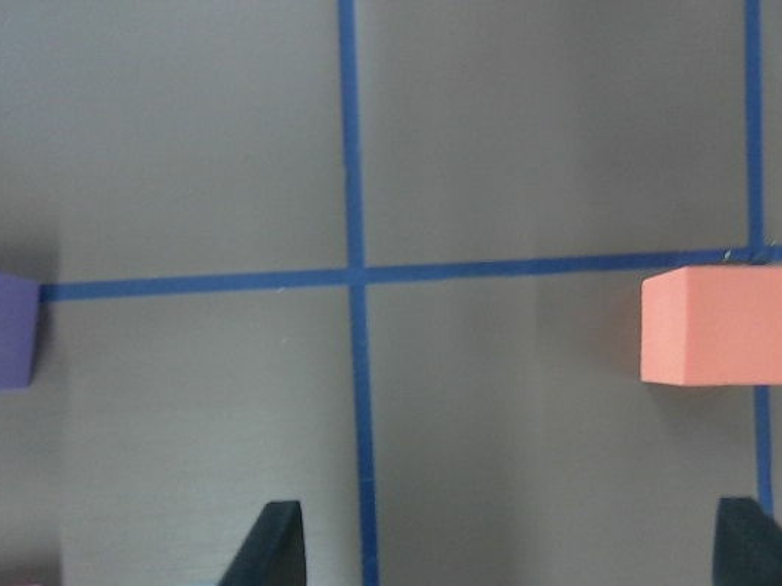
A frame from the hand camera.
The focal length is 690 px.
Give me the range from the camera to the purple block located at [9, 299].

14.0 inches

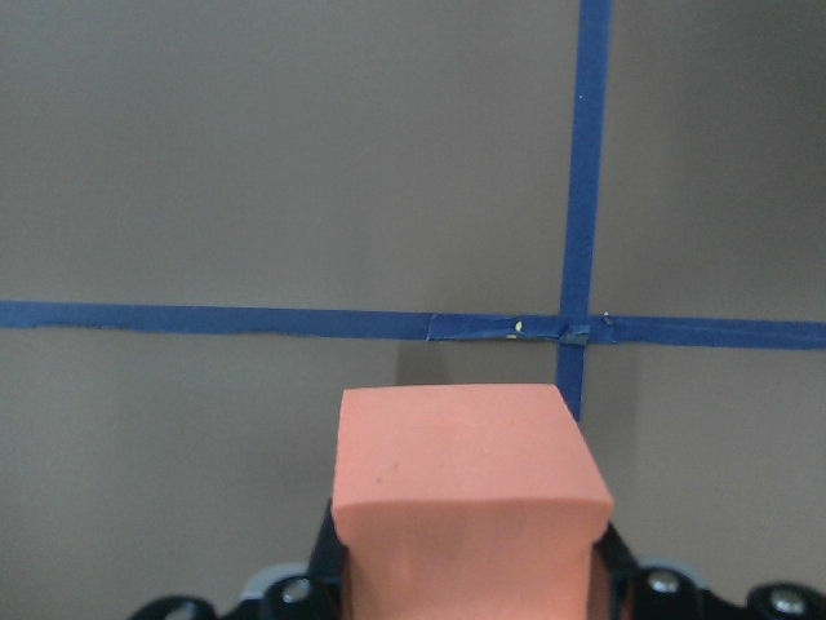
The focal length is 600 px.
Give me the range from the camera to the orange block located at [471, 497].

5.7 inches

